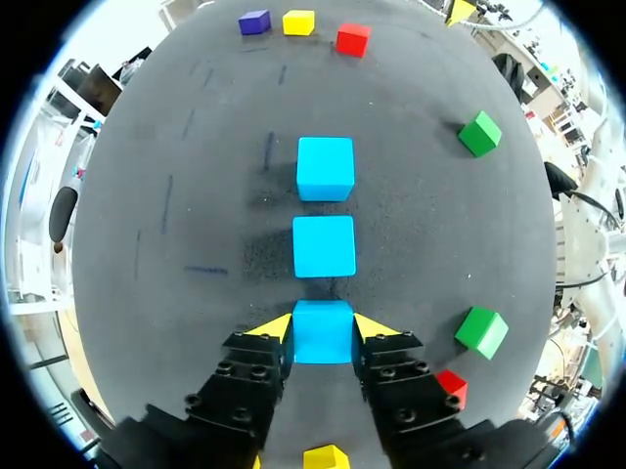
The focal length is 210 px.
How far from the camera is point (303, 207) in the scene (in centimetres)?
13.1

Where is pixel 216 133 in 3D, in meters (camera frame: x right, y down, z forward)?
(-0.086, -0.086, 0.135)

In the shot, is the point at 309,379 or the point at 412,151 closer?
the point at 309,379

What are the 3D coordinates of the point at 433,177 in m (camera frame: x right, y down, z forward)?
(0.087, -0.048, 0.138)

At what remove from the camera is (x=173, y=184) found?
0.422 ft

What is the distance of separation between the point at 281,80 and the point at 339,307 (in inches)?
7.48

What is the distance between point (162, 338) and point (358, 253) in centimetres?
16.9

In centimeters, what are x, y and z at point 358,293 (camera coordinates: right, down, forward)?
(2.3, 3.5, 12.6)

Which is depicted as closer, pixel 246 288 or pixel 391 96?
pixel 246 288

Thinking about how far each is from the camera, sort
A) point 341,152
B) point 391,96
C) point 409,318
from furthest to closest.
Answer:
1. point 391,96
2. point 409,318
3. point 341,152

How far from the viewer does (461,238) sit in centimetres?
13.4

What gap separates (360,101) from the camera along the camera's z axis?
0.470 feet

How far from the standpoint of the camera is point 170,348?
114 millimetres

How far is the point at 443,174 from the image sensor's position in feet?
0.456

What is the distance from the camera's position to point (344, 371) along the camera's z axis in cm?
12.0

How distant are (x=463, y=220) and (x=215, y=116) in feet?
0.730

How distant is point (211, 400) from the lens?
0.146 ft

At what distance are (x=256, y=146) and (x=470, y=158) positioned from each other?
18.6cm

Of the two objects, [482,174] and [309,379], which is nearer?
[309,379]

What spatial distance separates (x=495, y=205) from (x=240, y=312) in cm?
23.0

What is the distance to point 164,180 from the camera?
129mm

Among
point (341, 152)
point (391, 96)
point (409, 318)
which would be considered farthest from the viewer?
point (391, 96)

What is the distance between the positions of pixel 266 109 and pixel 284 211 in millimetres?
90
